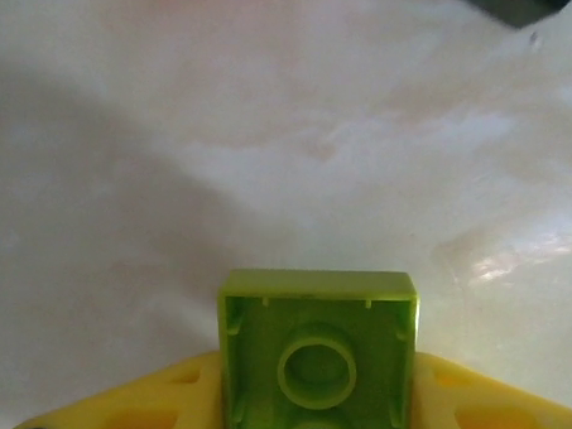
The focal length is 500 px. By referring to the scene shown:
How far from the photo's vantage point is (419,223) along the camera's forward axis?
0.096 m

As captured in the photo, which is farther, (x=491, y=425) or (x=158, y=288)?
(x=158, y=288)

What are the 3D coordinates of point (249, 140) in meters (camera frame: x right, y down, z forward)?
(-0.007, -0.014, 0.096)

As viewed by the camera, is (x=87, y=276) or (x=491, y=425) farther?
(x=87, y=276)

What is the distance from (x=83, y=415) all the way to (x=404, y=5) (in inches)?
3.30

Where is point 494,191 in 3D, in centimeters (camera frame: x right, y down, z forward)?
(4.0, -0.4, 9.3)

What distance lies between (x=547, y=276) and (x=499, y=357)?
19 mm

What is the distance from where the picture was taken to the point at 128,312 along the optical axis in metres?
0.106

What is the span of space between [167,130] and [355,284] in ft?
0.153

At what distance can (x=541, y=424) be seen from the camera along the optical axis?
0.065m

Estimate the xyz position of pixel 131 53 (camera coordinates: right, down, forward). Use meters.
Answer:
(-0.029, -0.031, 0.095)

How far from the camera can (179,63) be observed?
0.309ft

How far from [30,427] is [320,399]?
0.137 ft

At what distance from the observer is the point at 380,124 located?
0.304ft

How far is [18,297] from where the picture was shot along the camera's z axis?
0.354 ft

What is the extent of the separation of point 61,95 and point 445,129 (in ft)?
0.244

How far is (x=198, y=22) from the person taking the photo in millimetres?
92

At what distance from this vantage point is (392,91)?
9.1 centimetres

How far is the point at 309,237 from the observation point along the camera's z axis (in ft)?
0.324

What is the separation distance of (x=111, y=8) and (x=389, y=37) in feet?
0.171

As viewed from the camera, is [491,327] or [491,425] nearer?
[491,425]
